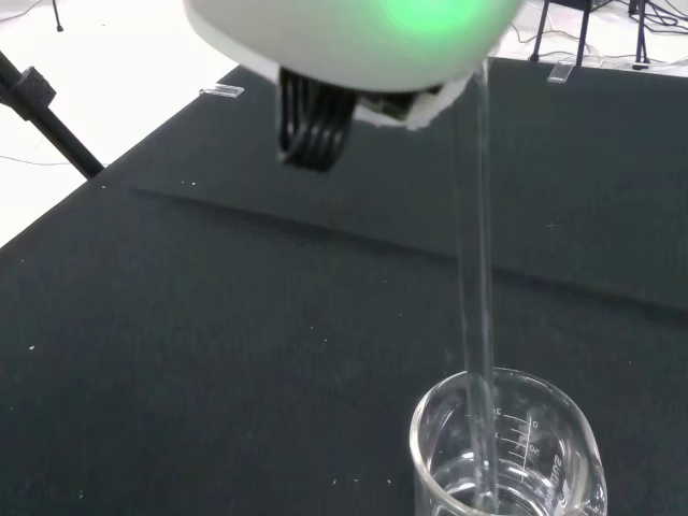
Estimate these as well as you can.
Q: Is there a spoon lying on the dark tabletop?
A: No, there is no spoon on the tabletop.
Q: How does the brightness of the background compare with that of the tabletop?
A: The background is very bright and washed out, while the tabletop is dark.
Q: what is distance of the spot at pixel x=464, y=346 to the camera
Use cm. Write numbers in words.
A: Forty-one centimetres.
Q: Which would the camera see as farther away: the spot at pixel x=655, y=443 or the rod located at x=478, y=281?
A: The rod located at x=478, y=281.
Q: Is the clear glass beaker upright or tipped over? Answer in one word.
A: Upright
